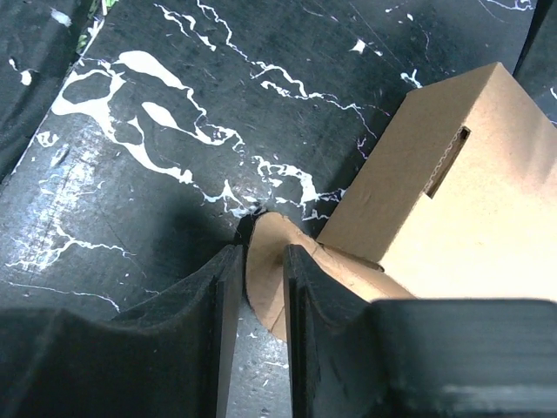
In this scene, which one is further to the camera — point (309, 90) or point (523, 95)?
point (309, 90)

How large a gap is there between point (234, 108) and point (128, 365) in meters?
0.127

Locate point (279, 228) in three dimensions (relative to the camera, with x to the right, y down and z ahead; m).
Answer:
(0.000, 0.007, 0.155)

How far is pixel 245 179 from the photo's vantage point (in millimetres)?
154

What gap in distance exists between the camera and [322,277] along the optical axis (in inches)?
3.68

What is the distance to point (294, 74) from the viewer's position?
157 mm

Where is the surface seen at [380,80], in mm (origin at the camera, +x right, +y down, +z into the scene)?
(51, -66, 171)

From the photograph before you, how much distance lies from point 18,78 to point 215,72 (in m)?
0.073

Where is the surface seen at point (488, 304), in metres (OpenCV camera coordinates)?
(0.019, 0.008, 0.031)

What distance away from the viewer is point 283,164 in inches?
6.25

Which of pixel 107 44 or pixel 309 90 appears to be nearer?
pixel 107 44

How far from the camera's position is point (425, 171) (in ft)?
0.416

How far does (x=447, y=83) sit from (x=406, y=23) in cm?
4.7

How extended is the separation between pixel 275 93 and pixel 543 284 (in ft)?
0.464

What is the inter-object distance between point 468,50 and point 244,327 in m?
0.188

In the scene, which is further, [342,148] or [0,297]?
[342,148]

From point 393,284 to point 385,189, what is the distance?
39 millimetres

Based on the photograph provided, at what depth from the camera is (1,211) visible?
0.415ft

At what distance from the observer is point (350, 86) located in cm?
16.6

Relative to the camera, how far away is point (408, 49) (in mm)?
174

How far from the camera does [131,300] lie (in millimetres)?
143
